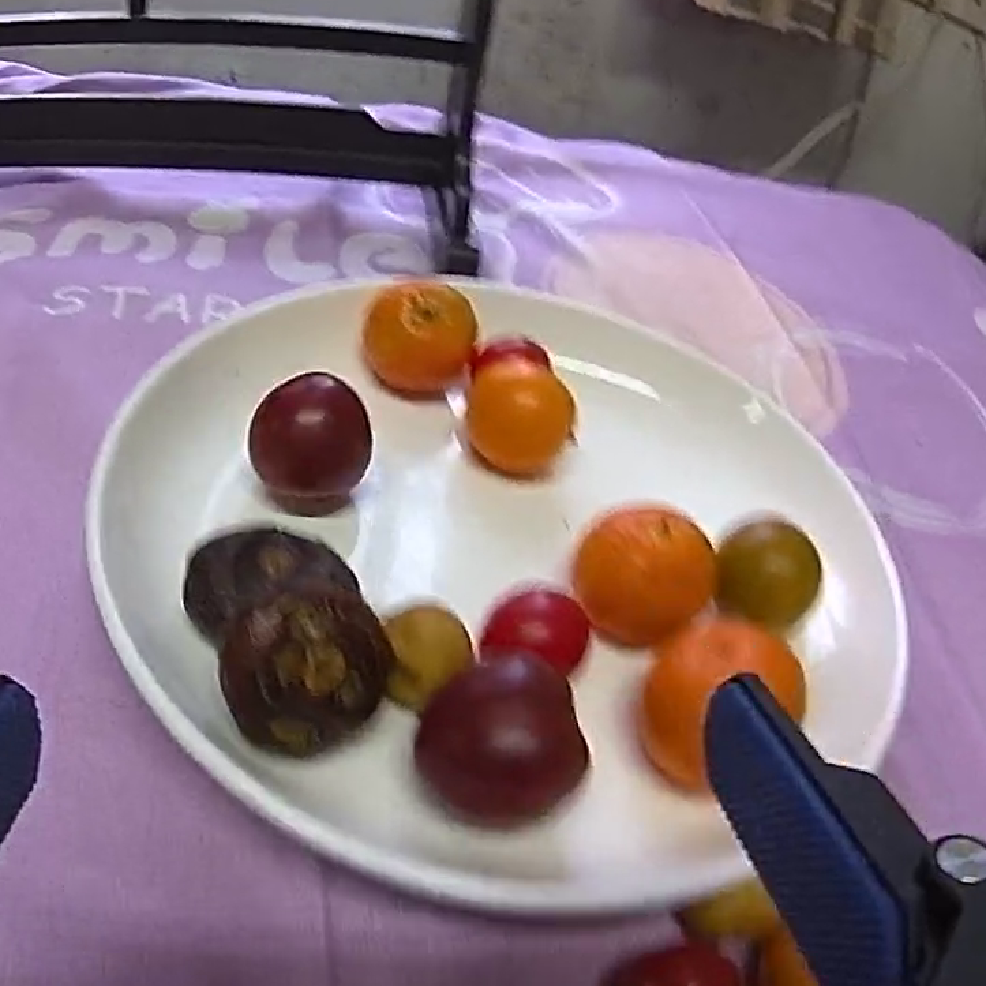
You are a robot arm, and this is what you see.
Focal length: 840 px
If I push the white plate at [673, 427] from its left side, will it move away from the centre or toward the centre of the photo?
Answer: away from the centre
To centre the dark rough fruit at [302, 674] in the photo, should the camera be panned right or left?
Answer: left
